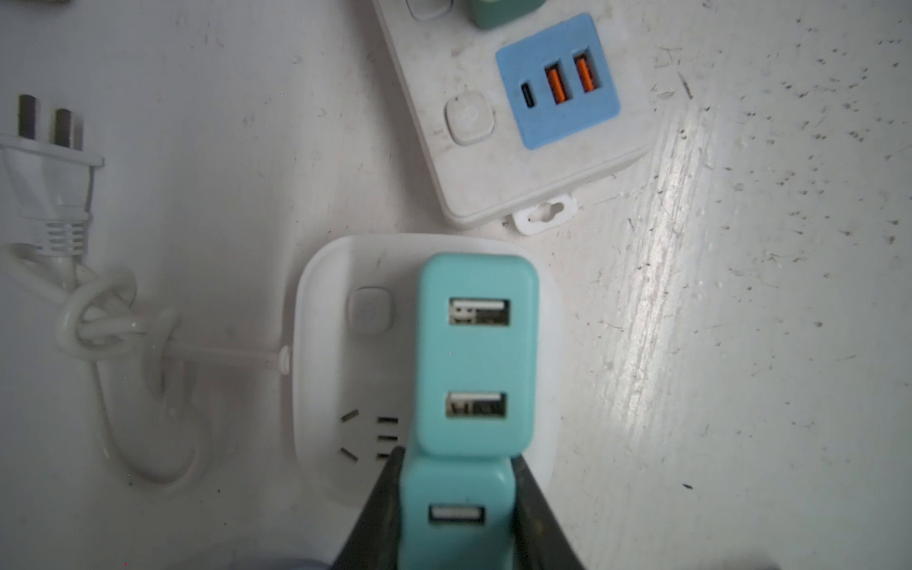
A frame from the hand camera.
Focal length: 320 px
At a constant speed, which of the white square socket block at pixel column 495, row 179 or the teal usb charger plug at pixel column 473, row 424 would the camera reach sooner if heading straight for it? the teal usb charger plug
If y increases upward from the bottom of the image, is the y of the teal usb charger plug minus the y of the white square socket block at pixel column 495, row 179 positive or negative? negative
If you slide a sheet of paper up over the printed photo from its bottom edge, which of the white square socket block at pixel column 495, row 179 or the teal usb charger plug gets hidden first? the teal usb charger plug
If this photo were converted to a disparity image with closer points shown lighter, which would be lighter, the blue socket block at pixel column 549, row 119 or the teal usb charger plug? the teal usb charger plug
